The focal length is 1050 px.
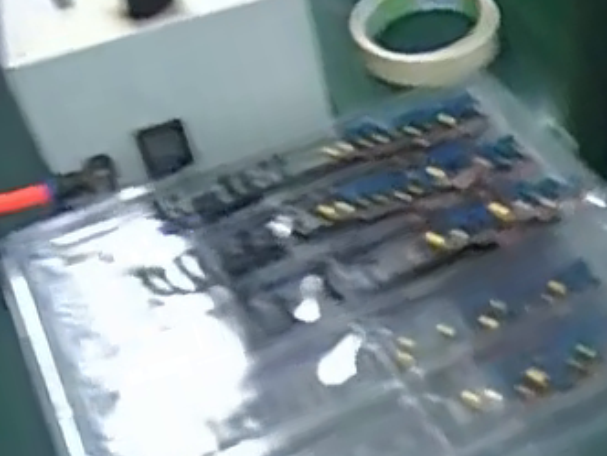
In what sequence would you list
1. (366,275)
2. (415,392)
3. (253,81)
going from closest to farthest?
(415,392) → (366,275) → (253,81)

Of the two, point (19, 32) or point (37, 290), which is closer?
point (37, 290)

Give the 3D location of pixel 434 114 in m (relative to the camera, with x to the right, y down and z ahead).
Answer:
(0.071, -0.061, 0.562)

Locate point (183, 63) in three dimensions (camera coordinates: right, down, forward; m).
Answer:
(-0.065, -0.090, 0.582)

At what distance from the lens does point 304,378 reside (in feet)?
1.504

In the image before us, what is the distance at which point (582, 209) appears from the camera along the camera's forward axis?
0.496 meters

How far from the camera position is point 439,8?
0.684 meters

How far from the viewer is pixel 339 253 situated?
1.639ft

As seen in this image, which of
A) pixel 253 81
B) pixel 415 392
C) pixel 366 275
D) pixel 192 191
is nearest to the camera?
pixel 415 392

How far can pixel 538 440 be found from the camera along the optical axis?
0.423 metres

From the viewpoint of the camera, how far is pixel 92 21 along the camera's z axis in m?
0.563

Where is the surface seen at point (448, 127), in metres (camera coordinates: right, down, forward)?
(0.077, -0.054, 0.554)

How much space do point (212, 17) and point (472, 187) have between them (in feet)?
0.534

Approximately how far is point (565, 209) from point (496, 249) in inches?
1.65

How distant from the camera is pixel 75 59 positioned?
0.555 metres

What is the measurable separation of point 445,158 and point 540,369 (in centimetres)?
13.4

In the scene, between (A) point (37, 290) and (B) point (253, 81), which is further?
(B) point (253, 81)

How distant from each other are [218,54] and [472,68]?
156 millimetres

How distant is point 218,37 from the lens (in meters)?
0.569

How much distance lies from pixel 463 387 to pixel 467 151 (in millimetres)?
143

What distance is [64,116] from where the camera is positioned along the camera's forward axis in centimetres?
59.8
